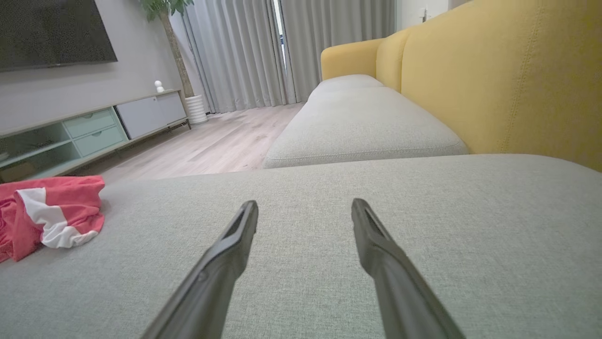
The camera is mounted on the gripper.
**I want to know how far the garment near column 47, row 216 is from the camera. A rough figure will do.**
Measured from the camera, the garment near column 47, row 216 is 31 centimetres away.

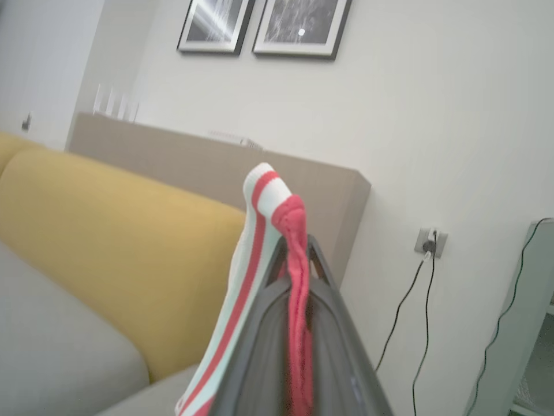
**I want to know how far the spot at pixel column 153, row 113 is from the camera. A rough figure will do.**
Measured from the camera, the spot at pixel column 153, row 113 is 166 centimetres away.

